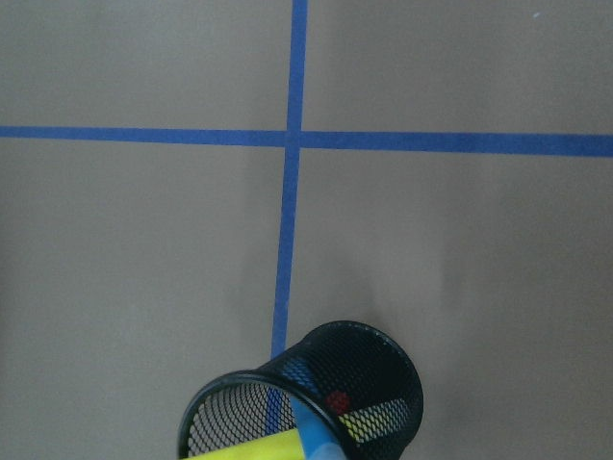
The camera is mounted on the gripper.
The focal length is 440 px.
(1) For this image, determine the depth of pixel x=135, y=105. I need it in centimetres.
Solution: 32.3 centimeters
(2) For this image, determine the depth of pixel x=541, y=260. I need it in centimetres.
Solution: 21.1 centimeters
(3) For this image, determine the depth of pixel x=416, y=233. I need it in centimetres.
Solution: 23.6 centimeters
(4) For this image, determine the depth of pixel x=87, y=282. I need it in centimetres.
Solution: 35.9 centimeters
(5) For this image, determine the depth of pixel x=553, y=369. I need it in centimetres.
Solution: 21.2 centimeters
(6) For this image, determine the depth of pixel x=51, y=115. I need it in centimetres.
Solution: 36.6 centimeters
